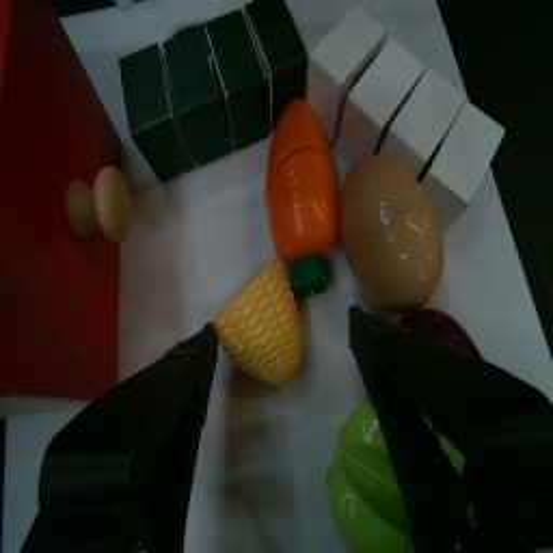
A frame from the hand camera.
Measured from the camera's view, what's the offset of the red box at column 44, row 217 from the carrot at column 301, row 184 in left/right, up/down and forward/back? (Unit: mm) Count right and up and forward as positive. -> [-89, -15, -33]
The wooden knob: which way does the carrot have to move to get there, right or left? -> left
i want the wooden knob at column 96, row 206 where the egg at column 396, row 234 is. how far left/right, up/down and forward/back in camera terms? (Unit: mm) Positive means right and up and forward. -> [115, -7, 10]
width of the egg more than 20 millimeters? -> Yes.
